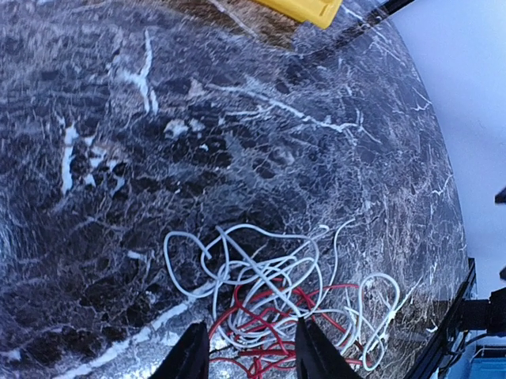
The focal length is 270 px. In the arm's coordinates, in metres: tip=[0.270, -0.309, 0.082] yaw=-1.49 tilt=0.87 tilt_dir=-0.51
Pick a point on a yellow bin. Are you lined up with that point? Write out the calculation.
Yellow bin: pixel (319, 12)
Going straight down, the gripper lands at: (252, 334)
Offset right in the picture ~ 0.108 m
Offset up in the picture ~ 0.271 m
Picture right, in the arm's axes = (cos(yaw), sin(yaw)) = (cos(-1.49), sin(-1.49)) = (0.081, -0.997)
Picture up, in the arm's axes = (-sin(yaw), cos(yaw)) = (0.997, 0.081)
Move = offset right * picture right + offset up * picture up = 0.108 * (0.081, -0.997) + 0.271 * (0.997, 0.081) = (0.279, -0.086) m
New position = tip + move = (0.270, -0.309) + (0.279, -0.086) = (0.549, -0.395) m
Length of the move = sqrt(0.279**2 + (-0.086)**2) = 0.292 m
Lined up (within 0.02 m)? 0.292 >= 0.02, so no
